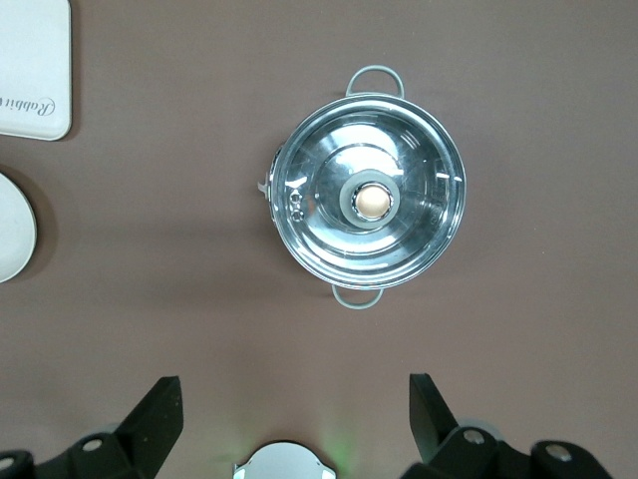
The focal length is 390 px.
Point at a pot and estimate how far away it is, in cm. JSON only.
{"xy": [364, 187], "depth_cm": 43.1}
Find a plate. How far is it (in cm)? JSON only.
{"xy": [16, 214], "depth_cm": 60.1}
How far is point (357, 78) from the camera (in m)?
0.574
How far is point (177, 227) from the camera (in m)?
0.621
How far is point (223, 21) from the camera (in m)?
0.557
